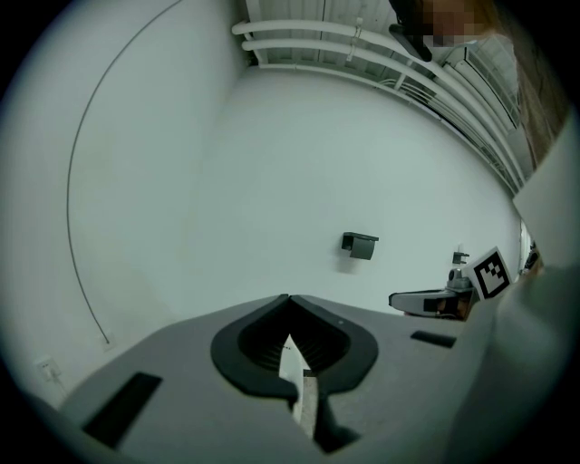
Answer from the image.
the depth at the point at column 188, row 285?
Answer:
799 millimeters.
Given 500 millimeters, is the point at column 398, row 184 nearer the camera than that?
Answer:
No.
Guess how far the point at column 395, row 214 is from the lens.
Answer:
798 millimeters.
Estimate the real-world distance between the point at column 398, row 184 and the point at column 201, row 312.
Answer:
1683 millimeters.
What is the distance between the camera and the point at column 296, row 169?
Answer:
827 millimeters.
